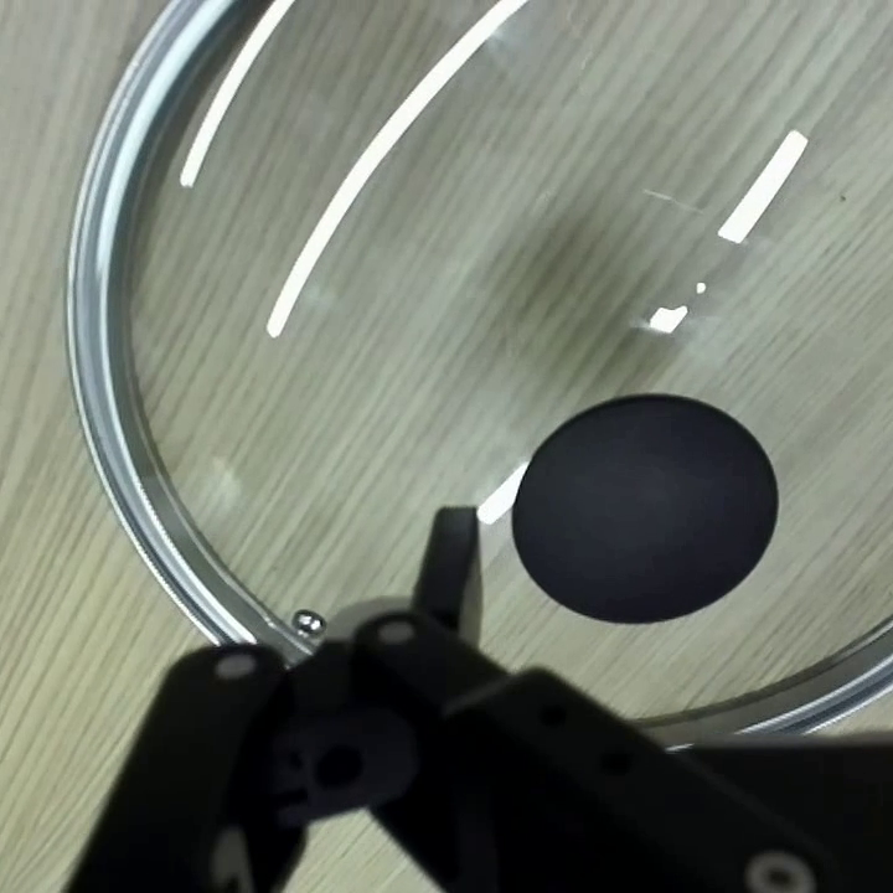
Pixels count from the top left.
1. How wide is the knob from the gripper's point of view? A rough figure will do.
About 0.06 metres.
